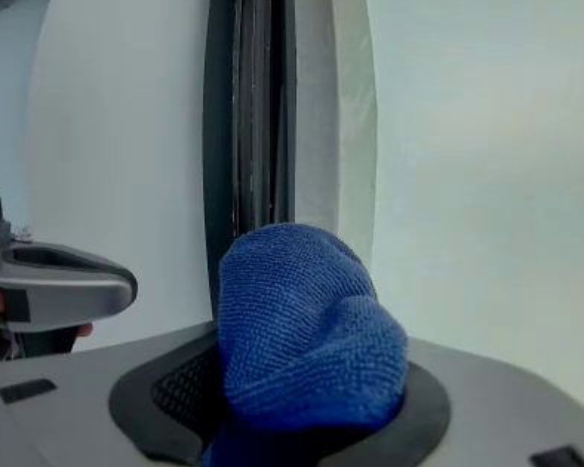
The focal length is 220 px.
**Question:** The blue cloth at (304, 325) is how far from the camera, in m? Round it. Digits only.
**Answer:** 0.08

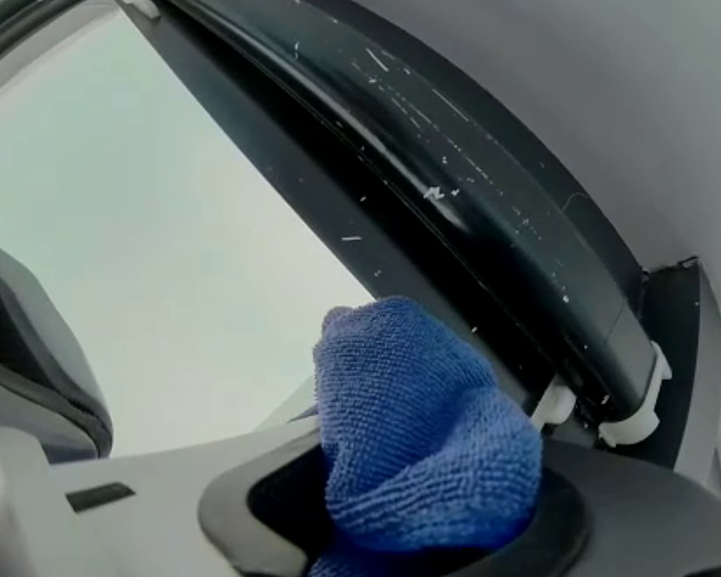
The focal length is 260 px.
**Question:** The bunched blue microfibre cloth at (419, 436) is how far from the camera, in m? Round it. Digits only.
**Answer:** 0.07

